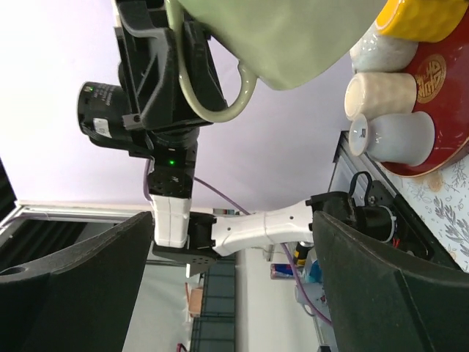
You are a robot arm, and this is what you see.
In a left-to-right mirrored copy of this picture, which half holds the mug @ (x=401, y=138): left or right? Left
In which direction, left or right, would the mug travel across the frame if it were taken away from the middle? Right
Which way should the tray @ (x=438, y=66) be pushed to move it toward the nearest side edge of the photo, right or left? Right
